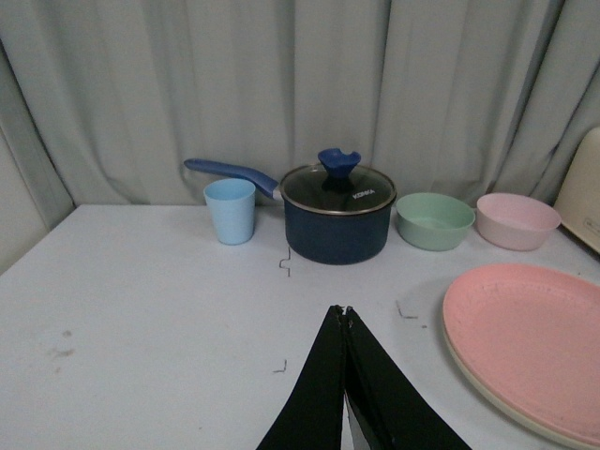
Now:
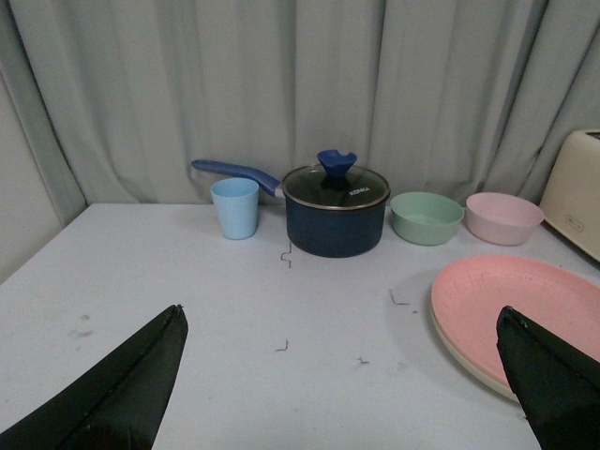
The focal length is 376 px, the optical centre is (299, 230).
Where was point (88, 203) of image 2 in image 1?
[76, 205]
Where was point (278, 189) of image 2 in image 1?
[277, 191]
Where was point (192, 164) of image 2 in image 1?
[185, 164]
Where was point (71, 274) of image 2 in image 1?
[54, 283]
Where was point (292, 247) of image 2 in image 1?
[291, 252]
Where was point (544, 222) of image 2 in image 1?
[560, 226]
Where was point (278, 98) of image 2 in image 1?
[276, 93]
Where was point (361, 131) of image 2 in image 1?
[365, 128]
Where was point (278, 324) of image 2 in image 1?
[276, 341]
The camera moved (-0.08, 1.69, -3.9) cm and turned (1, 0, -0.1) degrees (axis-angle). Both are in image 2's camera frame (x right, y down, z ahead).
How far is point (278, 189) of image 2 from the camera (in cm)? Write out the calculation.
Match in image 1: (277, 191)
Lens distortion: small
Without the rotation = (277, 191) rotated by (-1, 0, 0.1) degrees = (277, 198)
Shift in y = 198 - 189 = 9 px, too small to triangulate
Estimated depth ≈ 61.3 cm
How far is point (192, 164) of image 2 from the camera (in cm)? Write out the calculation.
Match in image 1: (185, 164)
Lens distortion: small
Without the rotation = (185, 164) rotated by (-1, 0, 0.1) degrees = (185, 171)
Shift in x = 185 - 192 = -7 px, too small to triangulate
Estimated depth ≈ 64.8 cm
